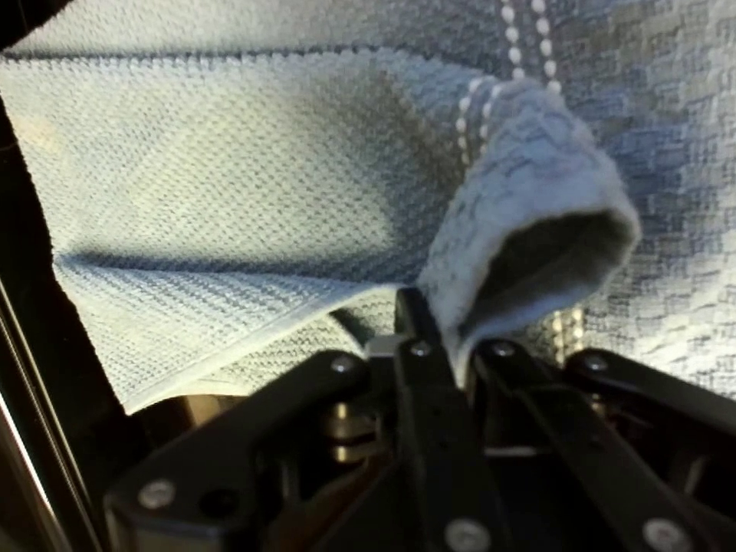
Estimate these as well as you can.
what is distance between the blue towel @ [237, 161] and the spot at [37, 248]
(Unit: centimetres)
Straight-line distance, the blue towel @ [237, 161] to the spot at [37, 248]: 29.9 cm.
Find the distance between the blue towel @ [237, 161] and the camera. (Unit: centimetres)
The camera sees the blue towel @ [237, 161] at a depth of 21.6 cm.
Which is the far one, the spot at [37, 248] or the spot at [465, 478]?
Out of the spot at [37, 248] and the spot at [465, 478], the one further from the camera is the spot at [37, 248].
What depth does the camera see the spot at [338, 371] at? (Unit: centimetres)
Along the camera's viewing axis, the spot at [338, 371] is 12.2 cm out.
Tell me the distance from the viewpoint to the spot at [137, 163]. (Unit: centimetres)
The distance from the camera to the spot at [137, 163] comes out to 24.8 cm.
The spot at [616, 139] — depth? (Unit: centimetres)
The range from the camera to the spot at [616, 139] is 15.3 cm.
What depth would a depth sensor at the camera report for the spot at [293, 144]? (Unit: centimetres)
The camera is separated from the spot at [293, 144] by 20.1 cm.
Let me know the depth of the spot at [721, 24]. (Unit: centimetres)
Along the camera's viewing axis, the spot at [721, 24] is 13.8 cm out.
